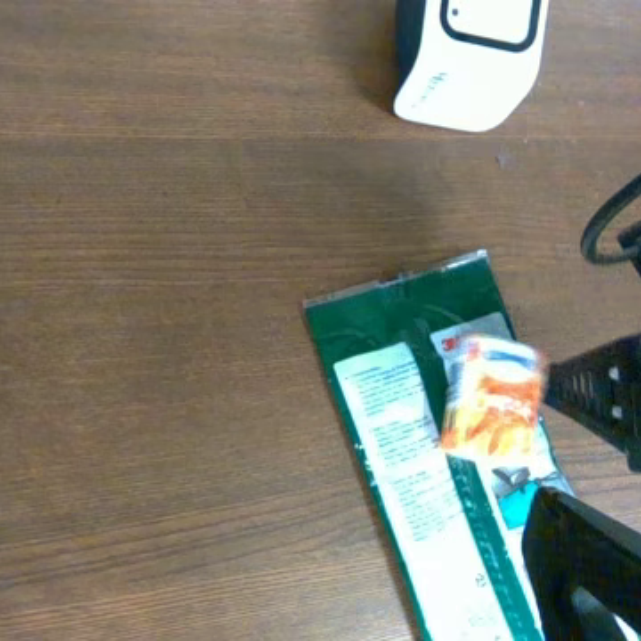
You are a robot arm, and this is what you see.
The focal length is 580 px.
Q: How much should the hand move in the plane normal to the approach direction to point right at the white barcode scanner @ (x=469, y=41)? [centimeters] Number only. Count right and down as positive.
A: [+14.9, -7.2]
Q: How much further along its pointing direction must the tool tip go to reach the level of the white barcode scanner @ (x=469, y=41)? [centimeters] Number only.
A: 35.5
